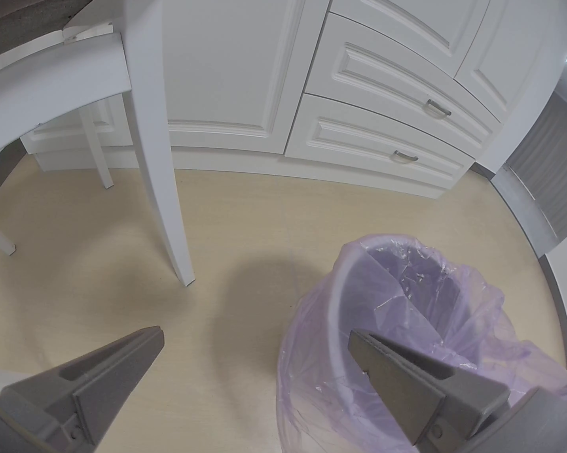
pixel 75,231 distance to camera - 13 inches
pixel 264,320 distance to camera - 14 inches
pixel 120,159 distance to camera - 18 inches
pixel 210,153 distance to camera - 20 inches
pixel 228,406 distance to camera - 10 inches
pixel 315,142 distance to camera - 21 inches
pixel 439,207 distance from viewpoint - 33 inches
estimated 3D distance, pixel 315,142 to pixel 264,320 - 18 inches
